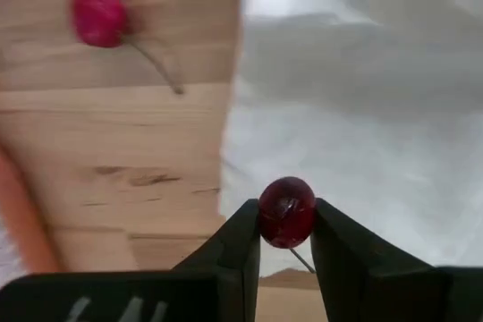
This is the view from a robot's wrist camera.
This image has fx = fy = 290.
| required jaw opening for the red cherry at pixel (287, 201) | 0.7 inches |
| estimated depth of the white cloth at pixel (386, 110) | 4.5 inches |
